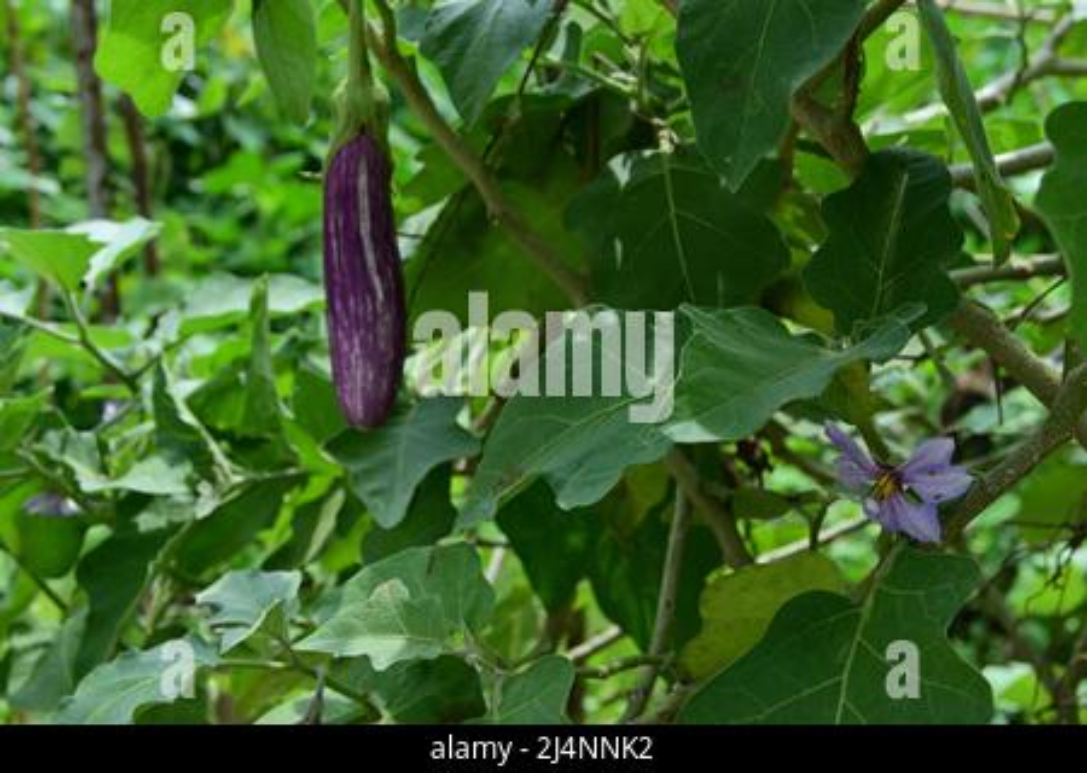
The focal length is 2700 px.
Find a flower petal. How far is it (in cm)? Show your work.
Pixel: (940, 484)
Edges: (909, 486), (972, 481)
Apparent span = √((972 - 909)² + (486 - 481)²) = 63 px
Actual span ≈ 2.9 cm
Depth = focal length × actual span / apparent span = 2700 × 2.9 / 63 = 124.3 cm
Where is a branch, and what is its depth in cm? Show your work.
Pixel: (663, 607)
Edges: (636, 718), (682, 491)
Apparent span = √((682 - 636)² + (718 - 491)²) = 232 px
Actual span ≈ 12.6 cm
Depth = focal length × actual span / apparent span = 2700 × 12.6 / 232 = 146.6 cm
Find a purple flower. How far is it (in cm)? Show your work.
Pixel: (902, 484)
Edges: (839, 465), (960, 496)
Apparent span = √((960 - 839)² + (496 - 465)²) = 125 px
Actual span ≈ 5.7 cm
Depth = focal length × actual span / apparent span = 2700 × 5.7 / 125 = 123.1 cm
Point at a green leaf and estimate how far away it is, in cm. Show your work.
Pixel: (858, 655)
Edges: (682, 711), (977, 585)
Apparent span = √((977 - 682)² + (711 - 585)²) = 321 px
Actual span ≈ 13.9 cm
Depth = focal length × actual span / apparent span = 2700 × 13.9 / 321 = 116.9 cm
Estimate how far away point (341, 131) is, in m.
1.36
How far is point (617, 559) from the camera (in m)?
1.61
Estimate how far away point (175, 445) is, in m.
1.62
